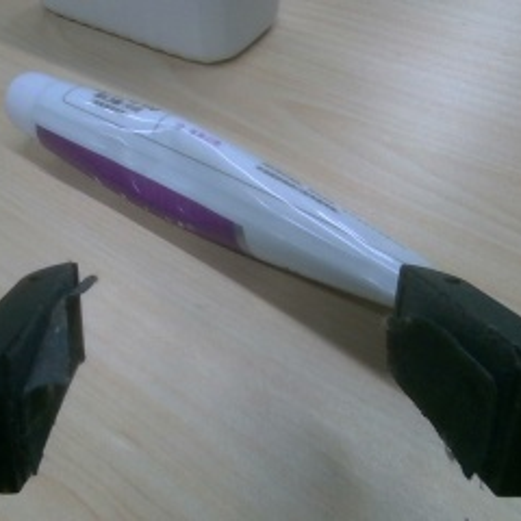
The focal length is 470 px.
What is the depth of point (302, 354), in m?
0.15
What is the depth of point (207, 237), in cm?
17.2
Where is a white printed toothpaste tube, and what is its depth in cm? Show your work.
Position in the image: (159, 159)
Edge pixels: (190, 229), (233, 146)
Span in pixels = sqrt((233 - 190)^2 + (229 - 146)^2) = 93 px
Real span: about 3.3 cm
Depth = focal length * real span / span in pixels = 470 * 3.3 / 93 = 16.7 cm
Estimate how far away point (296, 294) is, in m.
0.17
